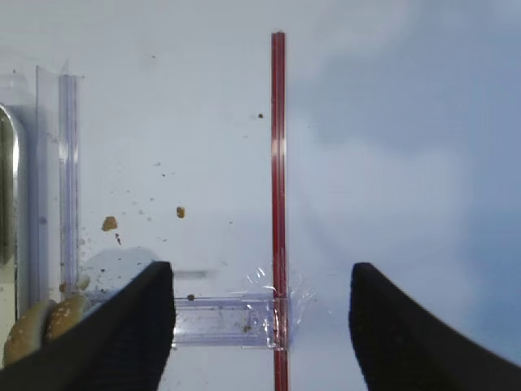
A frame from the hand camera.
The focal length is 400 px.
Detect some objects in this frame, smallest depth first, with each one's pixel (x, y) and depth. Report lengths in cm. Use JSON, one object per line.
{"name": "red plastic strip", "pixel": [280, 264], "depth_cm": 31.3}
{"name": "metal tray", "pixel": [14, 214], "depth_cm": 31.3}
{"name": "brown crumb", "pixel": [110, 222], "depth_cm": 31.7}

